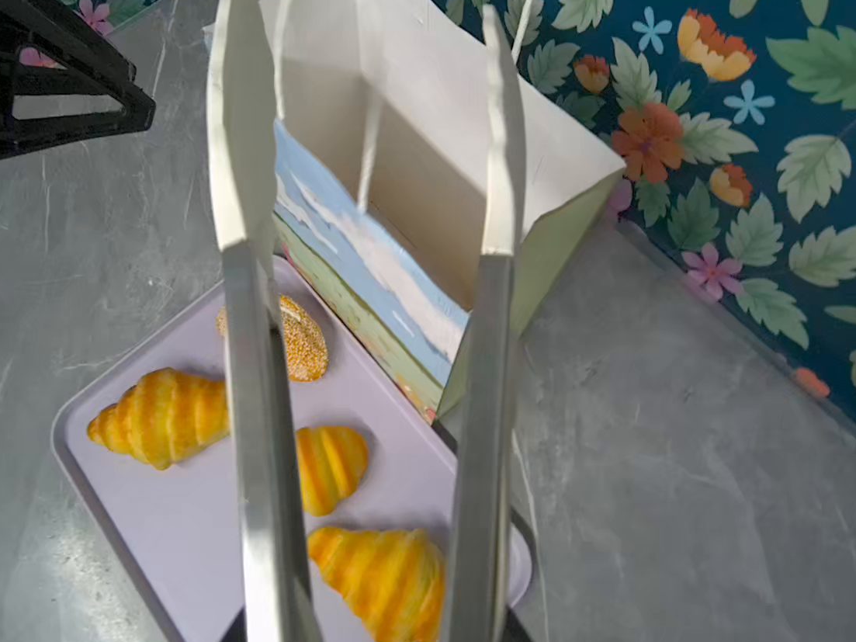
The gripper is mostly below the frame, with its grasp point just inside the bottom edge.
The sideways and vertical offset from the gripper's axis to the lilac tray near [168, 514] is 17.4 centimeters to the left and 25.4 centimeters down.
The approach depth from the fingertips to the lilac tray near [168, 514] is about 28.3 centimeters.
